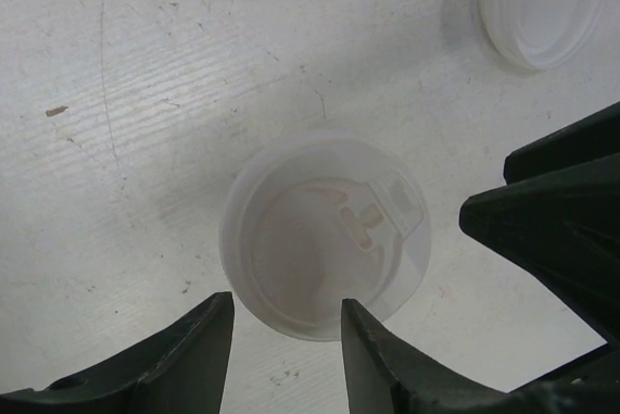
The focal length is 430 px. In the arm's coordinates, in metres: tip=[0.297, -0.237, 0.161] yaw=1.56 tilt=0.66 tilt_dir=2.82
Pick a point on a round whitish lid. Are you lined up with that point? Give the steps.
Round whitish lid: at (536, 28)
Spot straight below the gripper: (275, 286)
Offset right in the picture: about 0.191 m
Offset up in the picture: about 0.127 m
Picture right, in the arm's axes = (cos(yaw), sin(yaw)) = (cos(1.56), sin(1.56)) = (0.011, 1.000)
Picture up, in the arm's axes = (-sin(yaw), cos(yaw)) = (-1.000, 0.011)
Move = offset right * picture right + offset up * picture up = 0.191 * (0.011, 1.000) + 0.127 * (-1.000, 0.011) = (-0.125, 0.192) m
Target = tip + move = (0.297, -0.237) + (-0.125, 0.192) = (0.172, -0.045) m
Length of the move = sqrt((-0.125)^2 + 0.192^2) = 0.229 m
Lined up (within 0.02 m)? 0.229 >= 0.02, so no
